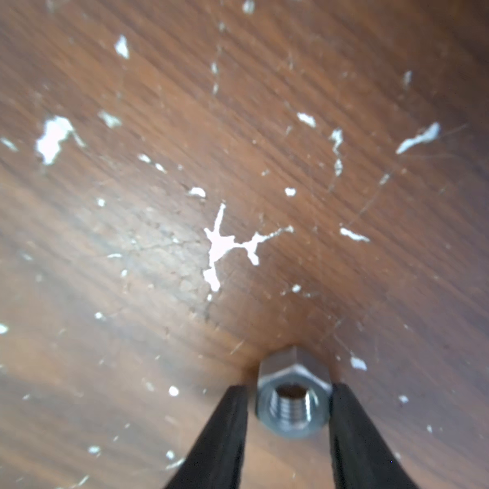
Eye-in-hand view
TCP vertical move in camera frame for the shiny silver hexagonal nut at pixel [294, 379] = Up.
